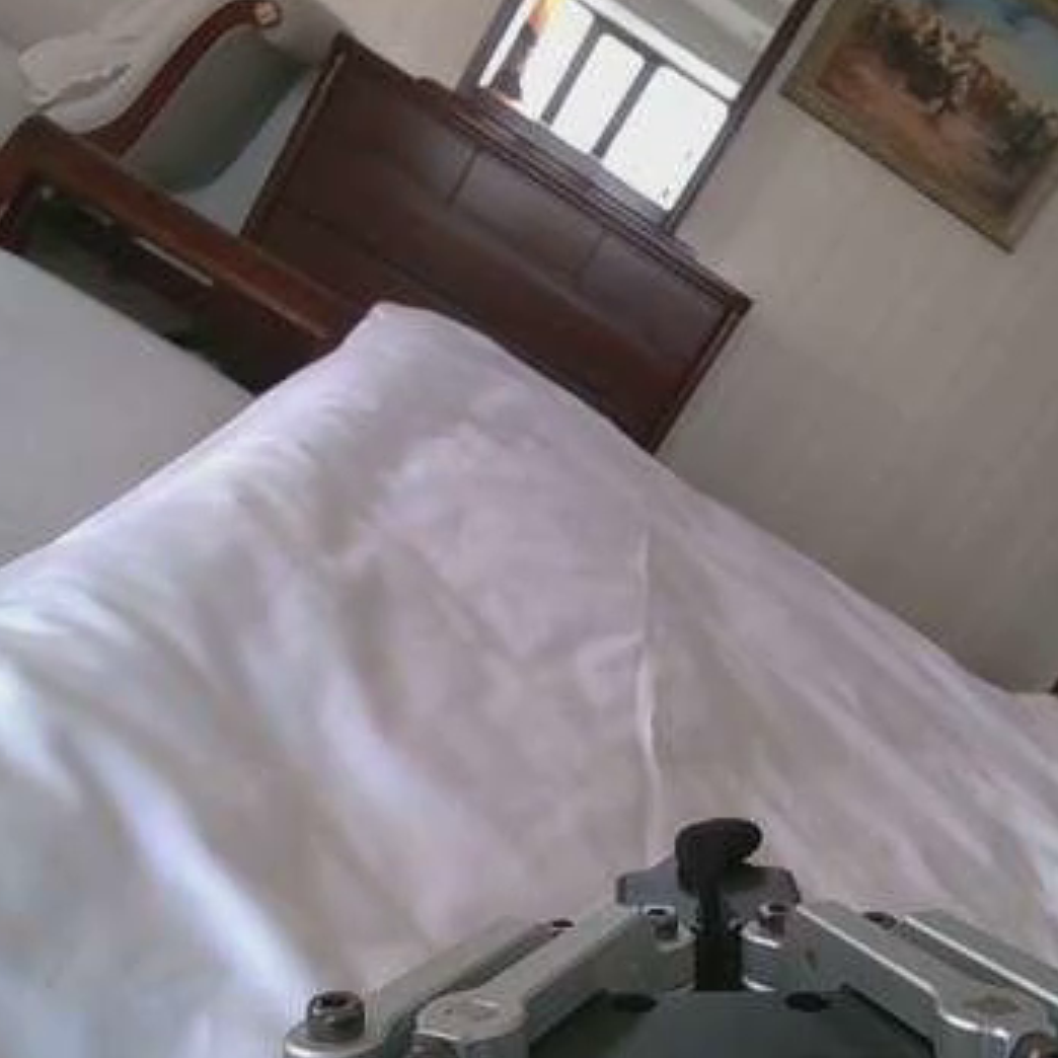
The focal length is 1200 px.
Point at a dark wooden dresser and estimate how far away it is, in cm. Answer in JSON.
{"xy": [399, 196], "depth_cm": 290.0}
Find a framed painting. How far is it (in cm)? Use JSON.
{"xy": [947, 59], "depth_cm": 326.8}
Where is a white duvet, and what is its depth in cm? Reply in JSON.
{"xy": [405, 667], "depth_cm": 59.7}
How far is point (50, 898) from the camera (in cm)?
33.3
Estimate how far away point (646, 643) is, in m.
0.84
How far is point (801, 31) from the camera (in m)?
3.22
